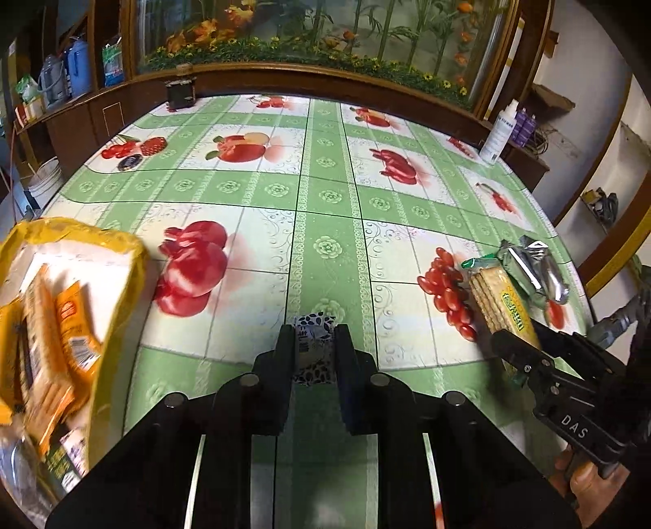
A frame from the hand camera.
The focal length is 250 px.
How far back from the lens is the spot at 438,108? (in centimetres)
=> approx. 94.2 cm
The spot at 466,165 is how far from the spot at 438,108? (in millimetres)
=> approx. 884 mm
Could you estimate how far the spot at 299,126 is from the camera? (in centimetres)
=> approx. 34.3 cm
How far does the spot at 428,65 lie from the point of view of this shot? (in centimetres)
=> approx. 84.4 cm
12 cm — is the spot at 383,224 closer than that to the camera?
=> no
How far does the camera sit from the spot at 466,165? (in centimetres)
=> approx. 37.9 cm
